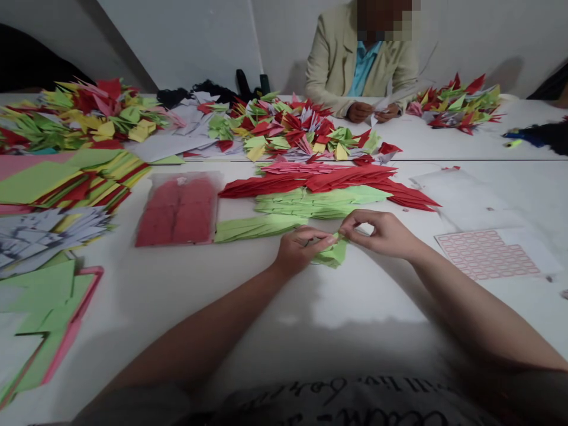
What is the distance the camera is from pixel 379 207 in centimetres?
41.5

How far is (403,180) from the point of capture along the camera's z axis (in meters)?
0.46

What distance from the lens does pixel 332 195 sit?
385 mm

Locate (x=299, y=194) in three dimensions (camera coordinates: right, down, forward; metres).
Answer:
(0.037, -0.053, 0.408)

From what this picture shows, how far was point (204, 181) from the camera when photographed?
0.47 meters

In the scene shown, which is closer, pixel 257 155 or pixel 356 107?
pixel 257 155

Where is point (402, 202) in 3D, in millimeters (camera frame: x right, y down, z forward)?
(277, -33, 399)

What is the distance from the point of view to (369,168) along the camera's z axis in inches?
16.23

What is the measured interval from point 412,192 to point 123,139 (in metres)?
0.81

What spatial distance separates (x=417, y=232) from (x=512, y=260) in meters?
0.19

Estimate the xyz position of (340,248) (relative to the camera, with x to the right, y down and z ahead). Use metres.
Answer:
(0.095, 0.078, 0.301)

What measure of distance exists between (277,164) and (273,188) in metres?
0.08

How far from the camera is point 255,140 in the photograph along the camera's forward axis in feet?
1.70

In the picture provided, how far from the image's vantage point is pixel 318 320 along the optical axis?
289 mm

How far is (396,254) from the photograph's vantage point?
8.97 inches

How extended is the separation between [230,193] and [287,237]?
0.22 metres

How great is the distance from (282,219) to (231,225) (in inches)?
4.13

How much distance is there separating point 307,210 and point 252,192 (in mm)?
134

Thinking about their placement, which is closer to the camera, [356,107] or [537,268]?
[537,268]

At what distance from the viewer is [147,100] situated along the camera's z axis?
0.66 m
